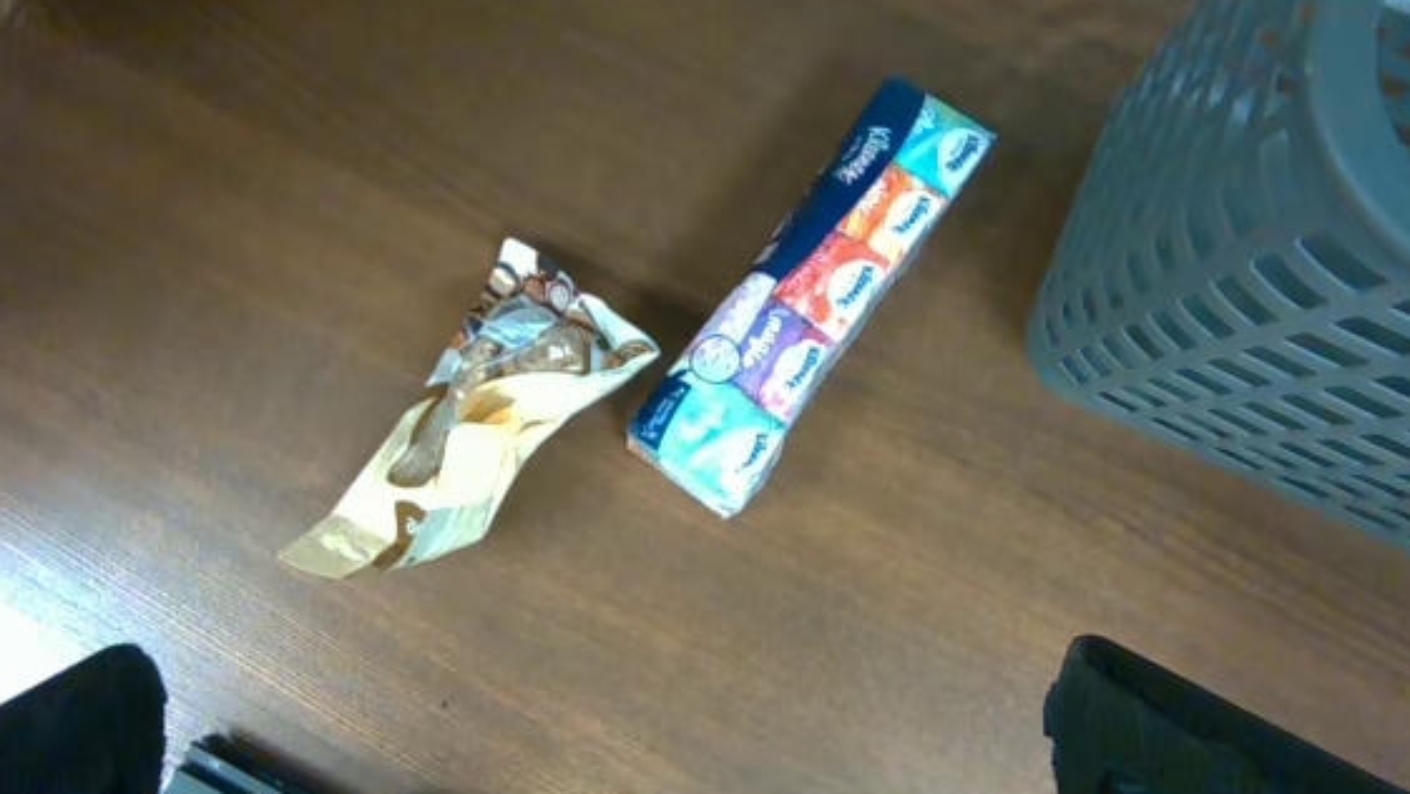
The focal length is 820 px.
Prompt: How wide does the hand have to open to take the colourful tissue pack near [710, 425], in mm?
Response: 67

